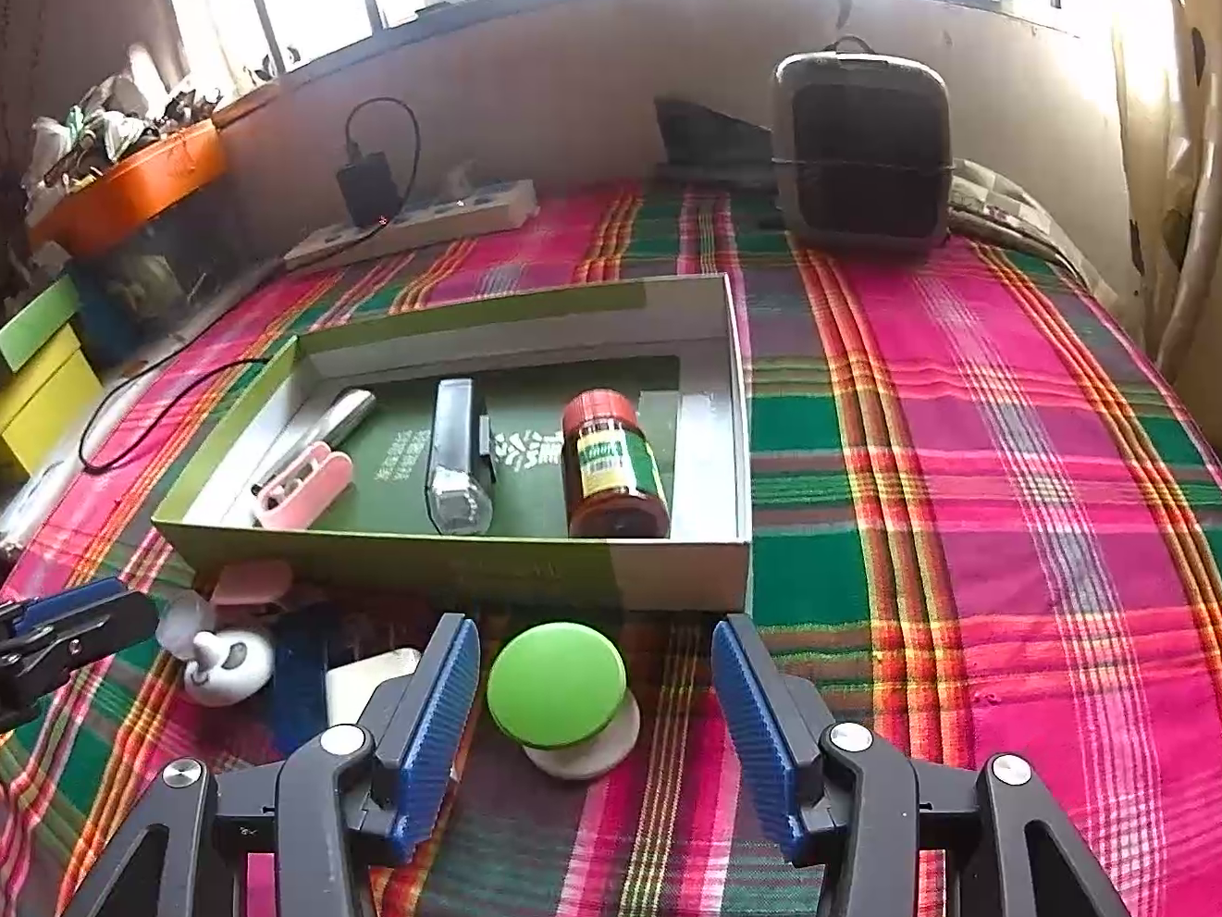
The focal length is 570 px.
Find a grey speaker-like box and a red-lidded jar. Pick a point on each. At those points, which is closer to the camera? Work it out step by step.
Grey speaker-like box: pixel (863, 152), depth ≈ 27.2 cm
Red-lidded jar: pixel (613, 466), depth ≈ 17.3 cm
Depths: 17.3 < 27.2
Answer: red-lidded jar
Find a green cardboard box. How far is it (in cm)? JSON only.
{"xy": [447, 563], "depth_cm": 16.8}
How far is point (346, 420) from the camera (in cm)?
26.1
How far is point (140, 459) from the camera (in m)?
0.314
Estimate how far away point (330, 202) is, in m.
0.554
